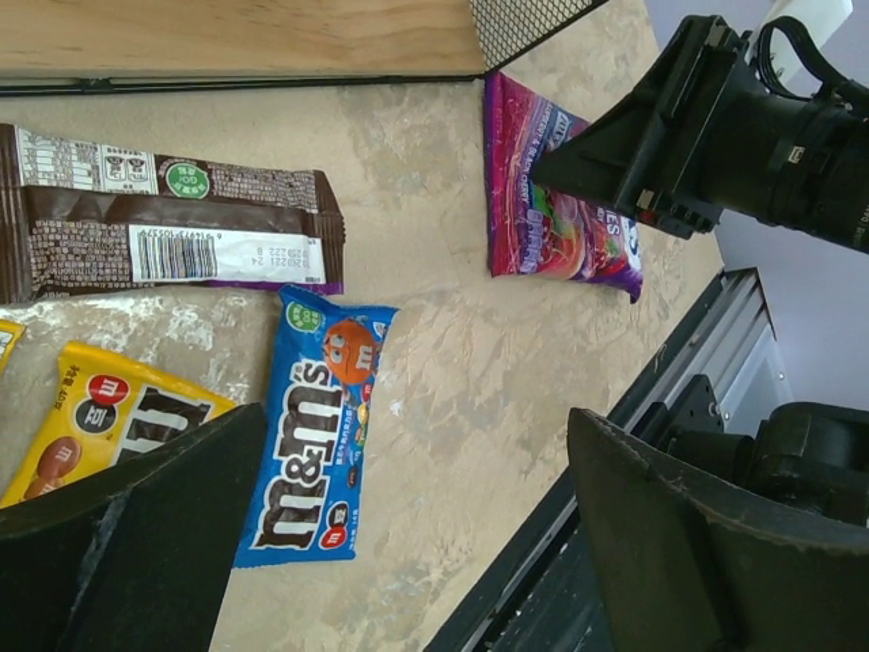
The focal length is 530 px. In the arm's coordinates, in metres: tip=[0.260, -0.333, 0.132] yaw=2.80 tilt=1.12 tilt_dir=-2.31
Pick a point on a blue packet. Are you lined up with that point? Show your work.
Blue packet: at (303, 515)
Spot straight below the gripper: (276, 412)
Offset right in the image ≈ 0.015 m
Offset up in the image ≈ -0.045 m
Image right, in the arm's axes = (cos(yaw), sin(yaw)) = (cos(2.80), sin(2.80)) = (-0.942, 0.335)
Image up, in the arm's axes = (-sin(yaw), cos(yaw)) = (-0.335, -0.942)
Move = offset right · image right + offset up · image up = 0.015 · (-0.942, 0.335) + (-0.045) · (-0.335, -0.942) = (0.001, 0.047) m
Target = tip + move = (0.260, -0.333) + (0.001, 0.047) = (0.261, -0.286) m
Length of the move = √(0.001² + 0.047²) = 0.047 m
Lined up (within 0.02 m)? 0.047 ≥ 0.02, so no
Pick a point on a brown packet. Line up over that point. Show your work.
Brown packet: at (98, 218)
Spot straight below the gripper: (276, 412)
Offset right in the image ≈ -0.070 m
Offset up in the image ≈ 0.072 m
Image right, in the arm's axes = (cos(yaw), sin(yaw)) = (cos(2.80), sin(2.80)) = (-0.942, 0.335)
Image up, in the arm's axes = (-sin(yaw), cos(yaw)) = (-0.335, -0.942)
Move = offset right · image right + offset up · image up = -0.070 · (-0.942, 0.335) + 0.072 · (-0.335, -0.942) = (0.042, -0.091) m
Target = tip + move = (0.260, -0.333) + (0.042, -0.091) = (0.302, -0.424) m
Length of the move = √(0.042² + (-0.091)²) = 0.100 m
Lined up before the move (within 0.02 m)? 0.100 ≥ 0.02, so no
